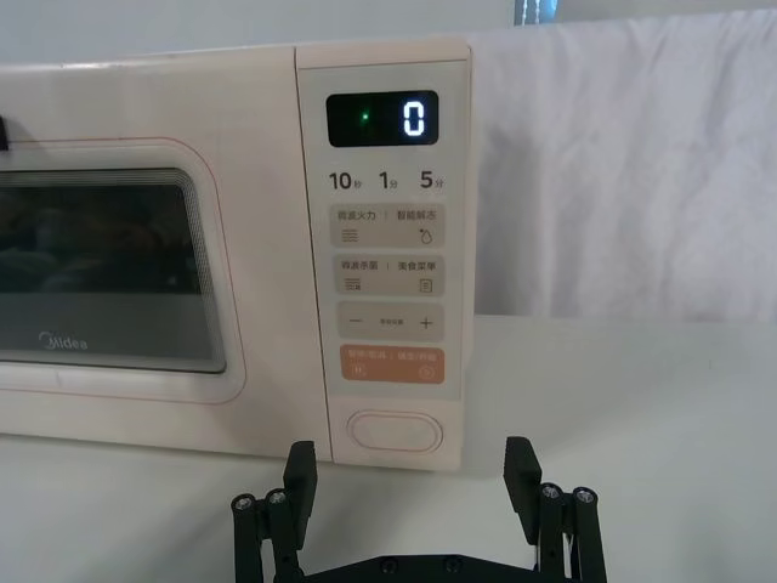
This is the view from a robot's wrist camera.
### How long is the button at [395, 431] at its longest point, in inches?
around 2.3 inches

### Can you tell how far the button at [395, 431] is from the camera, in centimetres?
28.9 centimetres, roughly.

